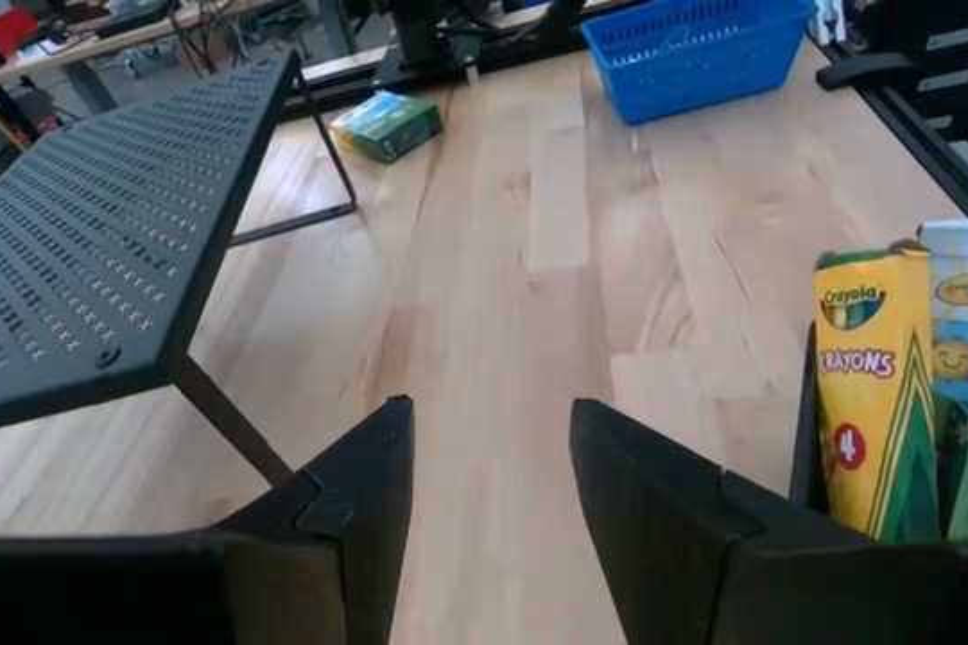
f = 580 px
The fingertips would draw even with the yellow box at (870, 416) after a forward move of sixty-eight millimetres.
To be in line with the yellow box at (870, 416), the fingertips should slide one hundred twenty-seven millimetres right.
